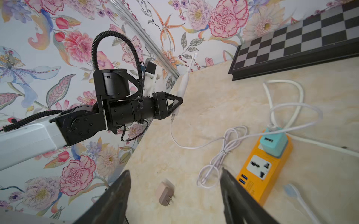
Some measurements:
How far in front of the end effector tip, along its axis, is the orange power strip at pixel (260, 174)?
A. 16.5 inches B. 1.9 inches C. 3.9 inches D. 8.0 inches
C
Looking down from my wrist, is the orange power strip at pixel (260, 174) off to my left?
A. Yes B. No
B
